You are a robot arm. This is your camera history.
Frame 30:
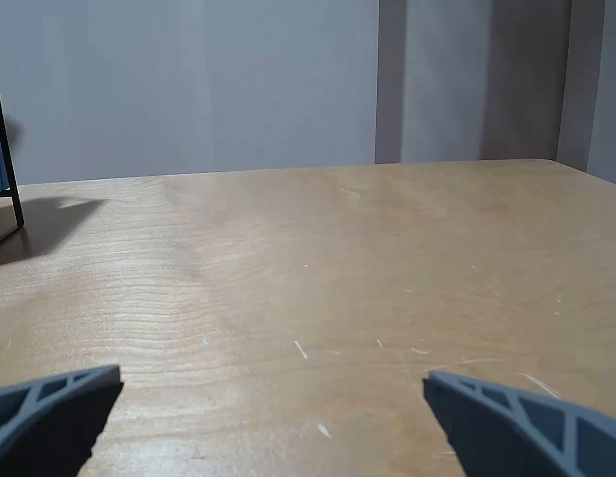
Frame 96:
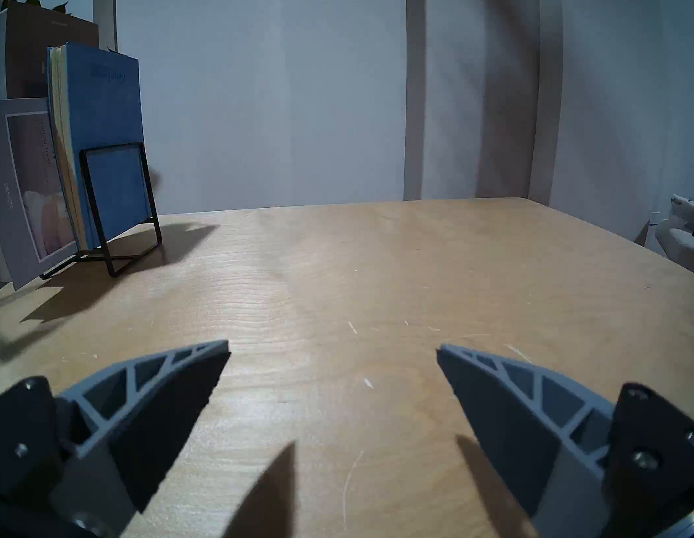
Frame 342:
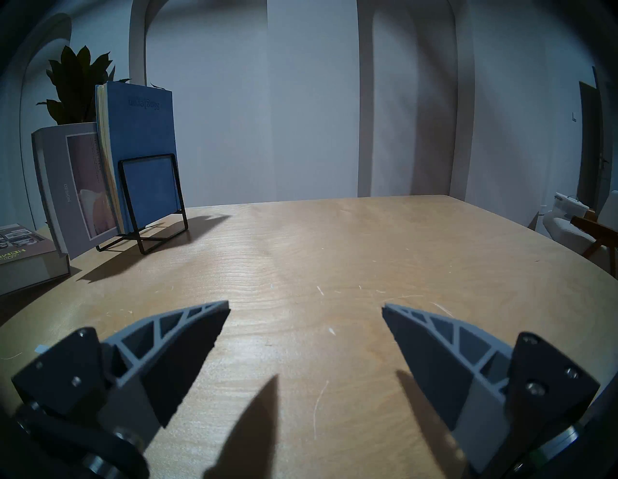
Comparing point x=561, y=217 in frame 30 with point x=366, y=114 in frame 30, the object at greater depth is point x=366, y=114 in frame 30.
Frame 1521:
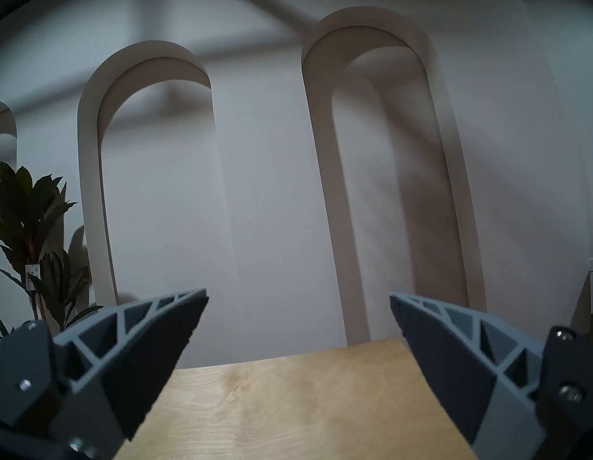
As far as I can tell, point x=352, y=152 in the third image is 1.37 m from the camera.
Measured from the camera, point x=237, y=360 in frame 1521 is 1.59 m away.
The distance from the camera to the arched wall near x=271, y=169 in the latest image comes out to 1.41 m.
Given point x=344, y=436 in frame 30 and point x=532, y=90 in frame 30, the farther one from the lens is point x=532, y=90 in frame 30.
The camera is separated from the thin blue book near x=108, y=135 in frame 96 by 0.30 m.
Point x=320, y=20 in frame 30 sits 1.32 m from the camera.
